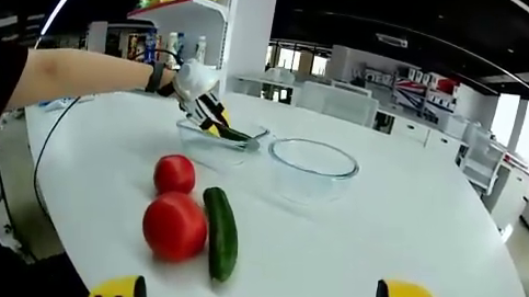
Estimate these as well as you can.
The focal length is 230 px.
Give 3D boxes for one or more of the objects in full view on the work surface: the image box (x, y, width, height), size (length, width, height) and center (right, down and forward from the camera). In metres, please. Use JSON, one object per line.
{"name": "red tomato", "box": [142, 192, 65, 70], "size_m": [0.061, 0.052, 0.068], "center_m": [-0.097, 0.092, 0.223]}

